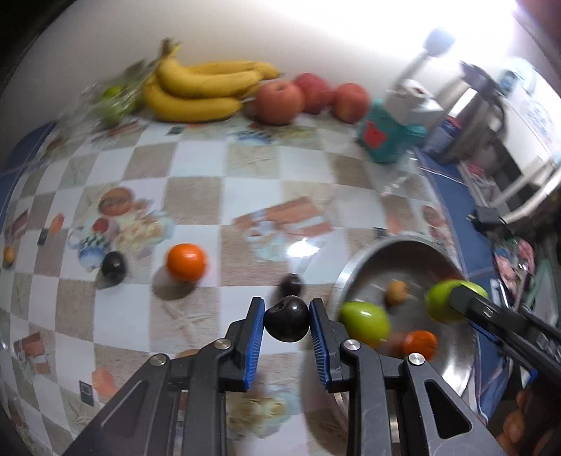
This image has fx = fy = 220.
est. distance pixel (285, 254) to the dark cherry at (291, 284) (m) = 0.043
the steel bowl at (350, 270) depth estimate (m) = 0.182
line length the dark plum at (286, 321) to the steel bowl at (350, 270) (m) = 0.094
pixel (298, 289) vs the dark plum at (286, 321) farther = pixel (298, 289)
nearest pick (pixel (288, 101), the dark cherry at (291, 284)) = dark cherry at (291, 284)
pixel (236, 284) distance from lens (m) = 0.189
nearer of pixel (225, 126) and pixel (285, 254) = pixel (285, 254)
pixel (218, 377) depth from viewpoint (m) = 0.063
